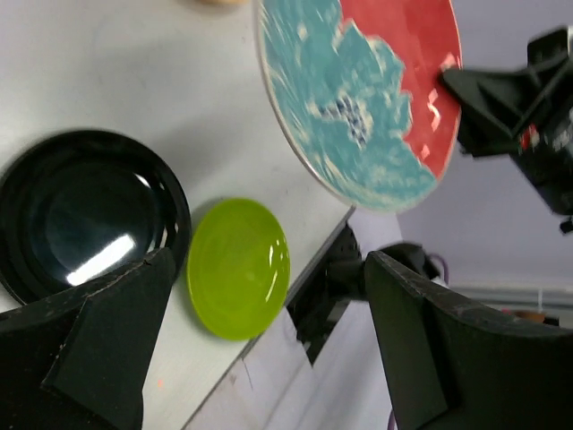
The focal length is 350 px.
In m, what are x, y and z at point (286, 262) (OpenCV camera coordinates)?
(0.009, 0.055, 0.434)

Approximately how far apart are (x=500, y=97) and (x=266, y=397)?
39.2 centimetres

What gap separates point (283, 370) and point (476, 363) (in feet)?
1.35

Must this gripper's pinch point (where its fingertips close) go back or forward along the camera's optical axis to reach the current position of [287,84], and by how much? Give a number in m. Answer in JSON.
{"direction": "forward", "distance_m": 0.042}

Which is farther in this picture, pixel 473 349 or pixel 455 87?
pixel 455 87

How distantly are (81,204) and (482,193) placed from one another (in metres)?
0.65

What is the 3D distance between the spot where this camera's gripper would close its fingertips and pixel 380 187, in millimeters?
125

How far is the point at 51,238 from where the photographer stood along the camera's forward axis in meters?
0.25

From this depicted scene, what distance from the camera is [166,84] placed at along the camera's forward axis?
337mm

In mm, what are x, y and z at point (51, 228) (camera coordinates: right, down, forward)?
(-163, 7, 248)

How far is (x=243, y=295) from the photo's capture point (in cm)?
38.8

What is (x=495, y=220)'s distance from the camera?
661mm

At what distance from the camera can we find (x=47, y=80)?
0.845 ft

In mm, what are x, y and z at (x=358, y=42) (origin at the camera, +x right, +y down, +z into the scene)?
(53, -119, 236)

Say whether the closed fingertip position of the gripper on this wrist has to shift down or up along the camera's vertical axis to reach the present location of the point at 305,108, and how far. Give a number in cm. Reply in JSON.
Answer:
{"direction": "up", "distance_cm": 8.0}

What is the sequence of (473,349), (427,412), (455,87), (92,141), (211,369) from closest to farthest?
1. (473,349)
2. (427,412)
3. (92,141)
4. (455,87)
5. (211,369)

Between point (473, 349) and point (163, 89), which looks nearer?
point (473, 349)

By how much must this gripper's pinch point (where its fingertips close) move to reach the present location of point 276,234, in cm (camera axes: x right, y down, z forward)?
(0.1, 0.2, 27.8)

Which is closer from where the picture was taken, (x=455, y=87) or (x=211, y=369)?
(x=455, y=87)

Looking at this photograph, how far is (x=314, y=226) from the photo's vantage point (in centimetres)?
51.9

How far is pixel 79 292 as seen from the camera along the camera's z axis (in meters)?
0.10

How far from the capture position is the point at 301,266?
487mm

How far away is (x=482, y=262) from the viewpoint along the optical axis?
28.42 inches

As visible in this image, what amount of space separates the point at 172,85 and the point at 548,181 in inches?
14.69

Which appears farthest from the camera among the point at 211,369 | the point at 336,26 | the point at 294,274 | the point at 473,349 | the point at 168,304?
the point at 294,274

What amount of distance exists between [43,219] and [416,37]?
12.22 inches

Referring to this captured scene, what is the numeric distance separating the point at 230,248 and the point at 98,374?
288 millimetres
